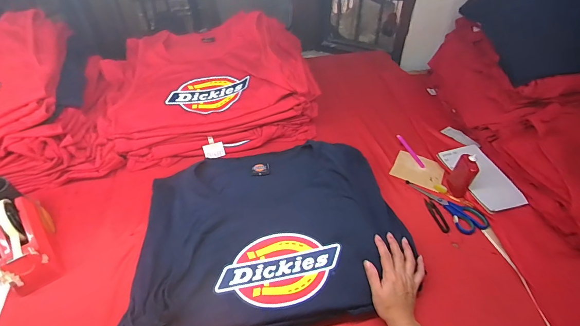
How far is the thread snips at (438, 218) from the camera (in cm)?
73.6
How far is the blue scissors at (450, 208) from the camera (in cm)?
75.2
